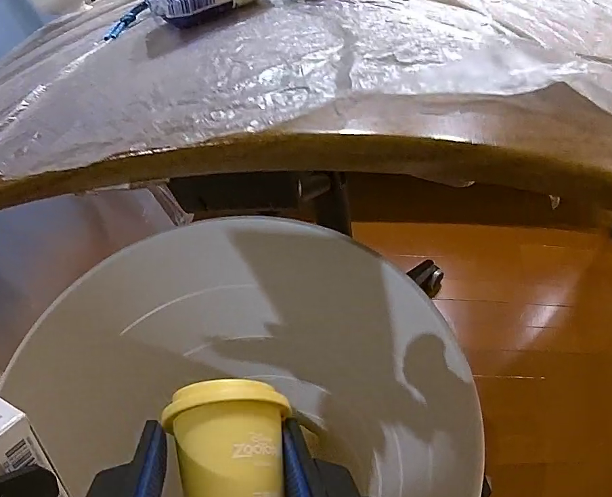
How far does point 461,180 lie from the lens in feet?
0.40

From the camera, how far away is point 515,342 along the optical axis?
3.046 ft

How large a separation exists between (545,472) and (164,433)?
937mm

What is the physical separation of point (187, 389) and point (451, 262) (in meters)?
1.09

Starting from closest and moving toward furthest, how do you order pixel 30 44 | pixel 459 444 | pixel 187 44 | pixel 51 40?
pixel 459 444 → pixel 187 44 → pixel 51 40 → pixel 30 44

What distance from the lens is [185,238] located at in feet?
0.84

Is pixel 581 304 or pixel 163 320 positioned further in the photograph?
pixel 581 304

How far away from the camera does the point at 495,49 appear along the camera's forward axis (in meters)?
0.15

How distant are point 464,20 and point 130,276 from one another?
250 millimetres

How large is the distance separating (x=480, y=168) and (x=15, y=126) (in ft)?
0.73

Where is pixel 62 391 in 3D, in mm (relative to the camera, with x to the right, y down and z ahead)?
(-159, 90, 229)

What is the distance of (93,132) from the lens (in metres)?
0.15

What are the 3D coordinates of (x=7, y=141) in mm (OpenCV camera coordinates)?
(-150, -65, 175)

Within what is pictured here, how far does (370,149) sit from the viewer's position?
0.12 metres

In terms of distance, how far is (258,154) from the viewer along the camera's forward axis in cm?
12.8

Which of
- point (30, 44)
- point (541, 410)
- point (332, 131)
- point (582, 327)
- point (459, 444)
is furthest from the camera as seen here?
point (582, 327)

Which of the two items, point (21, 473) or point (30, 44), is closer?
point (21, 473)

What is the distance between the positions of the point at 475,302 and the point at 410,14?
0.95 m

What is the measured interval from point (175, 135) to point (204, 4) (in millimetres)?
129

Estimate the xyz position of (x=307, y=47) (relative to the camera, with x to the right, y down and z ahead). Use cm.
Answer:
(0.4, -8.5, 16.3)

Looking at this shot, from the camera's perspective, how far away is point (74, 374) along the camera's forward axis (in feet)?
0.78

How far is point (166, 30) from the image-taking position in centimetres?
22.8
